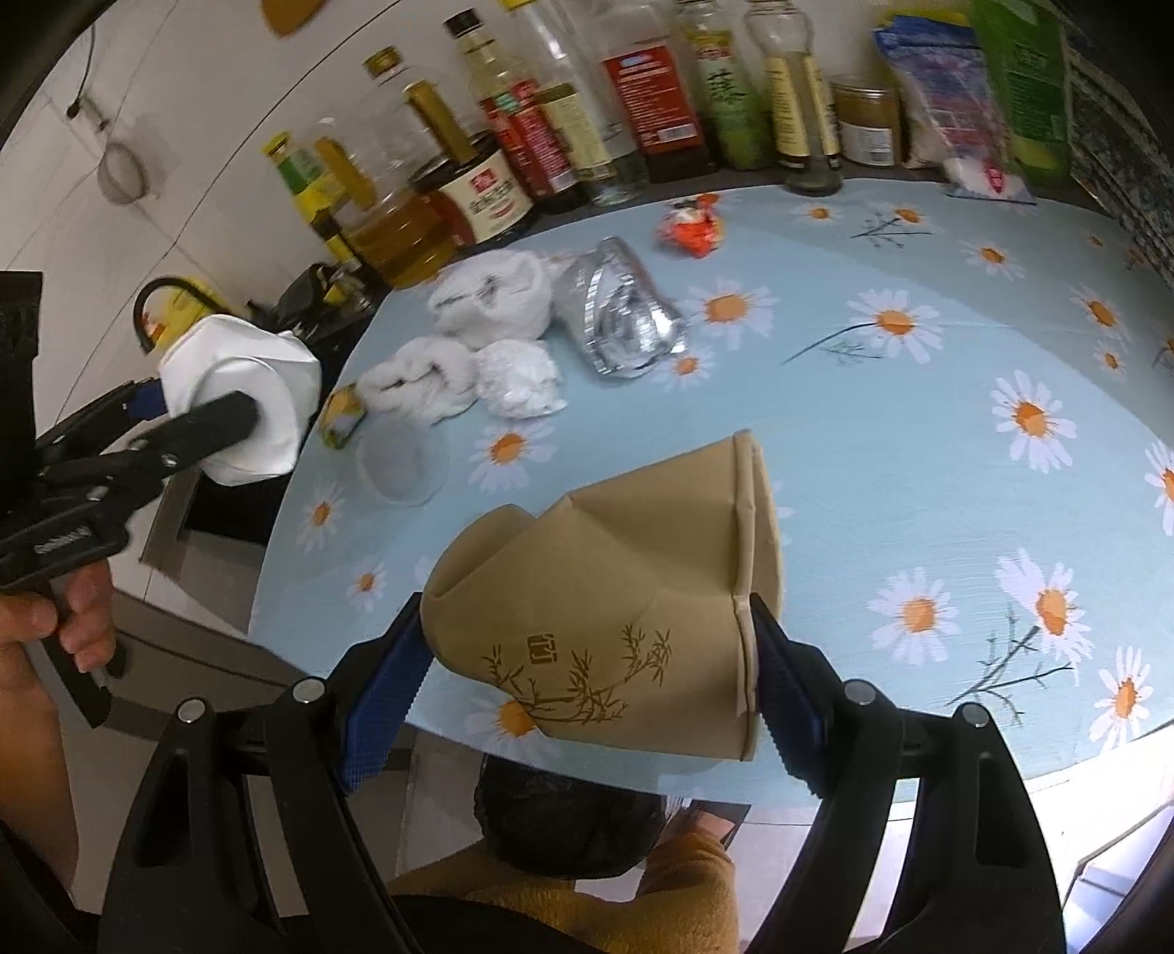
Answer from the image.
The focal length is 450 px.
Comparing the crushed brown paper cup at pixel (624,587) with the white tissue ball at pixel (519,380), the object at greater depth is the white tissue ball.
For the white tissue ball at pixel (519,380), the width is 50 millimeters.
The camera is separated from the dark bag at pixel (573,821) by 499 millimeters.
